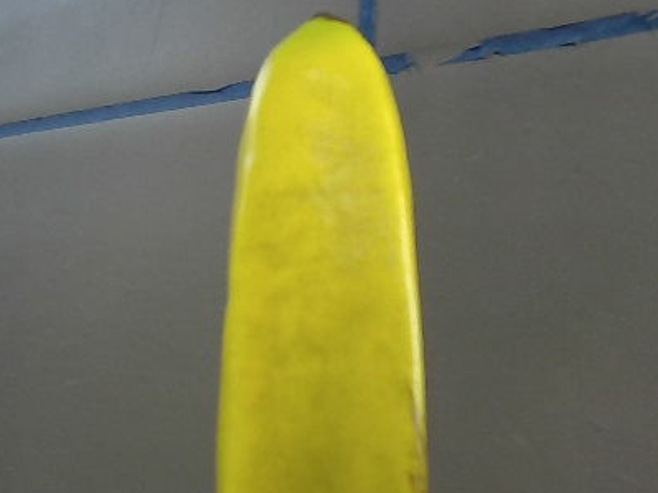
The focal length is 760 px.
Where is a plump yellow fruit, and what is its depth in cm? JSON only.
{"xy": [322, 427], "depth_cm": 11.9}
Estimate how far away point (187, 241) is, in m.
0.428
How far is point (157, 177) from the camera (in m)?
0.451
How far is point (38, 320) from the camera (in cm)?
48.3
